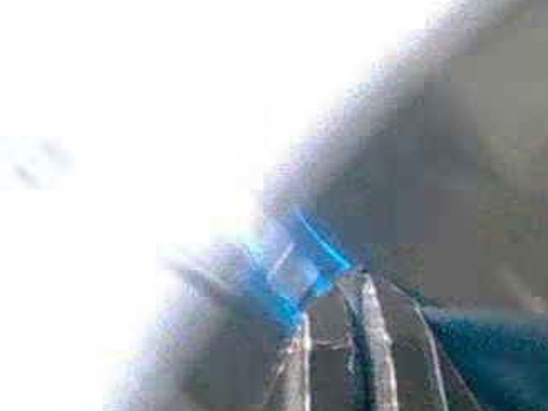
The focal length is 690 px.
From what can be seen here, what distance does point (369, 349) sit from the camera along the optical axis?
79 mm

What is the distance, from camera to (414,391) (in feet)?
0.24

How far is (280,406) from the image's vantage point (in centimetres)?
7.3

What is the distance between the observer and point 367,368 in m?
0.08

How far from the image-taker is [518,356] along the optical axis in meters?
0.09

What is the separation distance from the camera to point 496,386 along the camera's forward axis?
93mm

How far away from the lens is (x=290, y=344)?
81 mm

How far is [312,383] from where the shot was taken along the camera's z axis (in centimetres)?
7.5

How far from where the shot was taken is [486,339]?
9.5 cm
